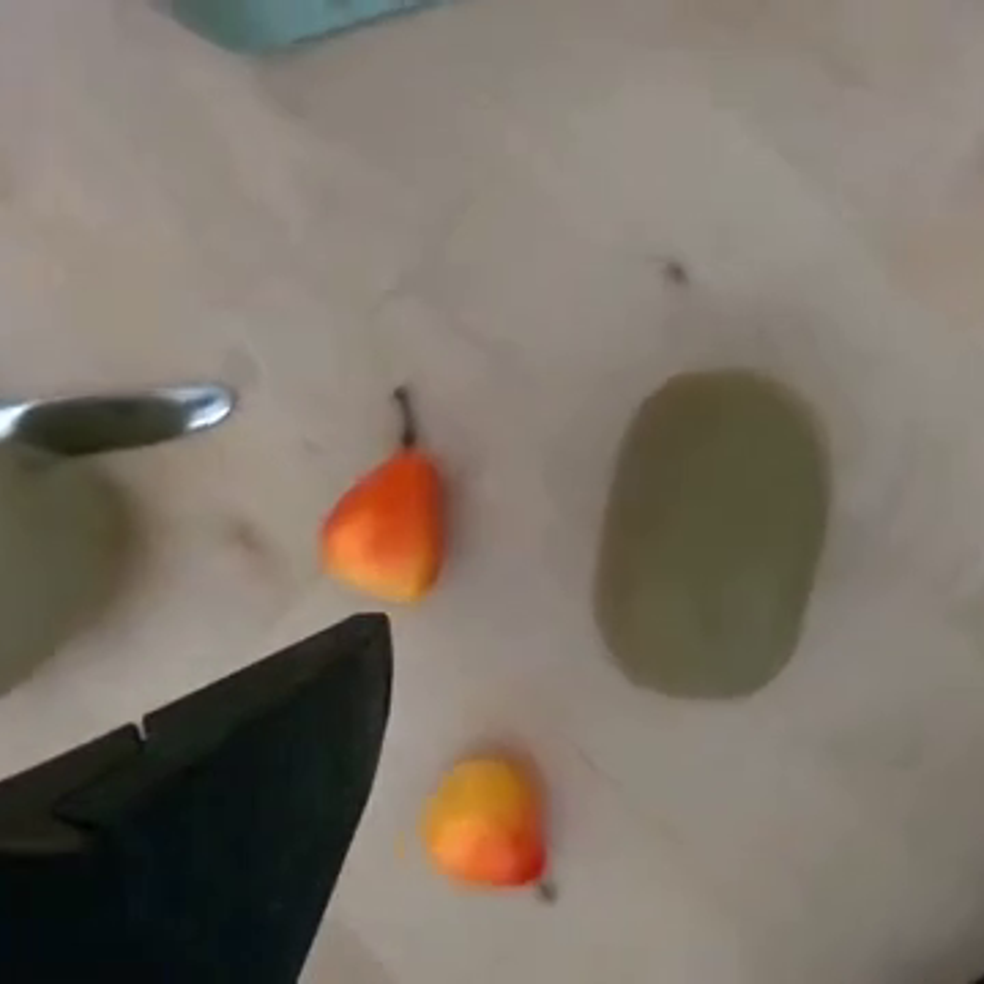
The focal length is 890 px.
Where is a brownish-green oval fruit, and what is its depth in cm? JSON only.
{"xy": [712, 531], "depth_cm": 17.2}
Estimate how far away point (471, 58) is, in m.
0.199
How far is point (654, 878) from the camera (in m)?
0.238
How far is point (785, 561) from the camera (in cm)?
17.5
